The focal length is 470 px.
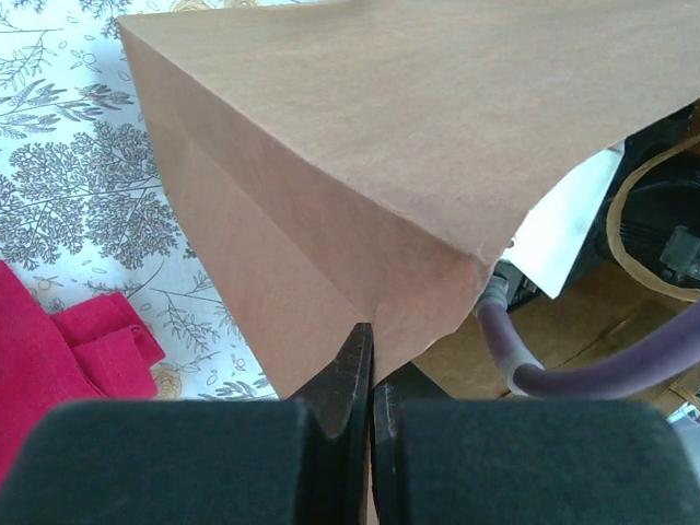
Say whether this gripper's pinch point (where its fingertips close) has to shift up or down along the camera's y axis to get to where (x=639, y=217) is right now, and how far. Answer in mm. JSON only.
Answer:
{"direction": "up", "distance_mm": 39}

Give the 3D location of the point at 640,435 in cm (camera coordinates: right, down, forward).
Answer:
(2.0, 1.2, 3.1)

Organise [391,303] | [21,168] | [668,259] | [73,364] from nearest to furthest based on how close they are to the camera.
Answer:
[391,303] → [668,259] → [73,364] → [21,168]

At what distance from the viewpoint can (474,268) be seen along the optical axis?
91mm

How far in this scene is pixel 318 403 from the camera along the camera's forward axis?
0.082 m

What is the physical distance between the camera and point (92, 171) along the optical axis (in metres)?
0.344

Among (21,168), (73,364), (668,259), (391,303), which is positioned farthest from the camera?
(21,168)

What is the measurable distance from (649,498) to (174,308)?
1.169ft

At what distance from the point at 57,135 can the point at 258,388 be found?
0.230m

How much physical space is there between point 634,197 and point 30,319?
0.344 metres

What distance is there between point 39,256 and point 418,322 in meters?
0.314

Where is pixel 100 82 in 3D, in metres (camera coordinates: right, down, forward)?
(-0.180, -0.130, 0.353)

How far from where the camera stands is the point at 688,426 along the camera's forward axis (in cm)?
52.4

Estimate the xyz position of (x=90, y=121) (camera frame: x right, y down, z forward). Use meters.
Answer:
(-0.185, -0.100, 0.348)

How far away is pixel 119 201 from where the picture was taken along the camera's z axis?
0.348 m

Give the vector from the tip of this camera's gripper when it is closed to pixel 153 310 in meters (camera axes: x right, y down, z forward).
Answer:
(-0.149, 0.014, 0.198)

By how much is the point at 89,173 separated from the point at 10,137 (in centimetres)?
5.1

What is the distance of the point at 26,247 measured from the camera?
1.068 ft

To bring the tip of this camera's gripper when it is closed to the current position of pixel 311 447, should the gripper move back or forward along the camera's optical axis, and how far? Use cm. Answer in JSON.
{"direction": "back", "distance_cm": 11.0}

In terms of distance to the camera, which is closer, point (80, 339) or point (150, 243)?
point (80, 339)

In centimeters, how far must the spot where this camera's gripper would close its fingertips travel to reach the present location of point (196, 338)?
24.2

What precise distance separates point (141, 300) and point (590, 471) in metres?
0.356

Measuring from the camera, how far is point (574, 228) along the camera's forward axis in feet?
0.464

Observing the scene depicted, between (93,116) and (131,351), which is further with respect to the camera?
(93,116)

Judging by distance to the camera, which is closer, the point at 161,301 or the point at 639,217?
the point at 639,217

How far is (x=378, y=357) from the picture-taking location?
4.38 inches

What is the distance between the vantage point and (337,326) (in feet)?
0.473
